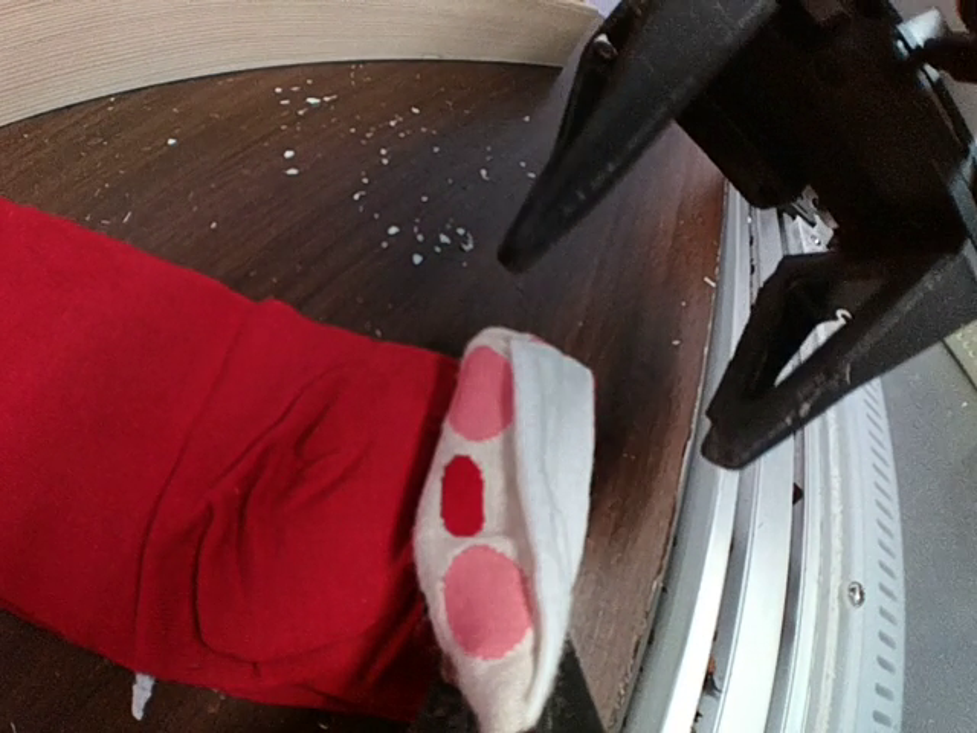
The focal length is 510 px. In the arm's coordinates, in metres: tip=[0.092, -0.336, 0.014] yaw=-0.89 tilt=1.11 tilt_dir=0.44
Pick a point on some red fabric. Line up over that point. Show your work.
Red fabric: at (216, 454)
Where the gripper would land: (507, 643)
Error right in the picture ≈ -0.063 m
Error up in the picture ≈ 0.028 m
Picture right, in the arm's axes = (cos(yaw), sin(yaw)) = (cos(-0.89), sin(-0.89)) = (0.629, -0.777)
Picture up, in the arm's axes = (-sin(yaw), cos(yaw)) = (0.777, 0.629)
Move = error right · picture right + error up · picture up = -0.063 · (0.629, -0.777) + 0.028 · (0.777, 0.629) = (-0.018, 0.067) m
Goal = tip + move = (0.092, -0.336) + (-0.018, 0.067) = (0.074, -0.269) m
Distance to move = √((-0.018)² + 0.067²) = 0.069 m
Lined up to begin with (within 0.02 m)? 0.069 ≥ 0.02, so no
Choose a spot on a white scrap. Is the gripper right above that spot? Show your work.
White scrap: at (144, 683)
Where the gripper would land: (507, 643)
Error right in the picture ≈ -0.069 m
Error up in the picture ≈ -0.019 m
Picture right, in the arm's axes = (cos(yaw), sin(yaw)) = (cos(-0.89), sin(-0.89)) = (0.629, -0.777)
Picture up, in the arm's axes = (-sin(yaw), cos(yaw)) = (0.777, 0.629)
Move = error right · picture right + error up · picture up = -0.069 · (0.629, -0.777) + (-0.019) · (0.777, 0.629) = (-0.058, 0.042) m
Goal = tip + move = (0.092, -0.336) + (-0.058, 0.042) = (0.034, -0.294) m
Distance to move = √((-0.058)² + 0.042²) = 0.072 m
Lined up (within 0.02 m)? 0.072 ≥ 0.02, so no
